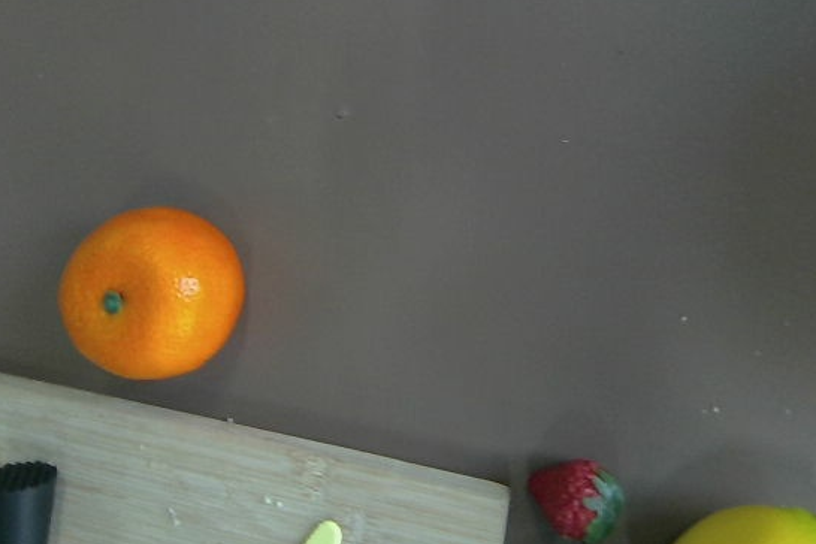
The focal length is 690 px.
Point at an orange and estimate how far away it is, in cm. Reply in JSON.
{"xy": [151, 284], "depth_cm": 27.2}
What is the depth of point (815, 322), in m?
0.281
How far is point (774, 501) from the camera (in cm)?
28.4
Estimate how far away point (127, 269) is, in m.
0.274
